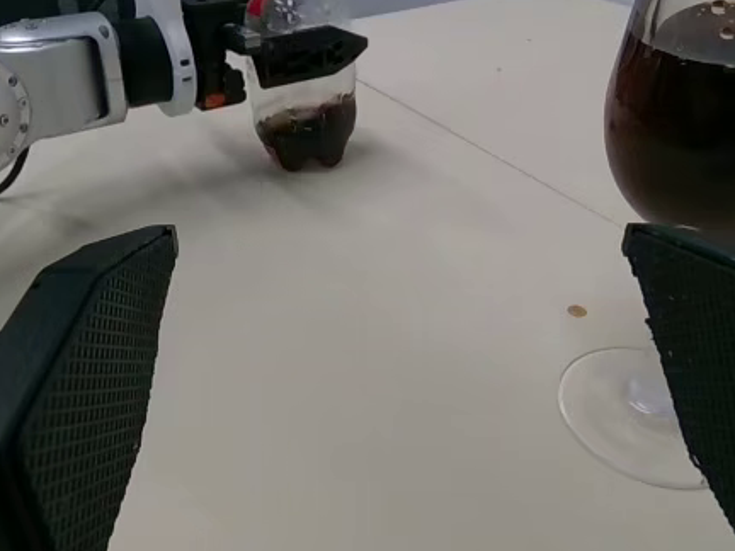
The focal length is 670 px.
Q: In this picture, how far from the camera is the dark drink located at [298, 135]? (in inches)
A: 15.8
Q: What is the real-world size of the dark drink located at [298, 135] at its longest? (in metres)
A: 0.053
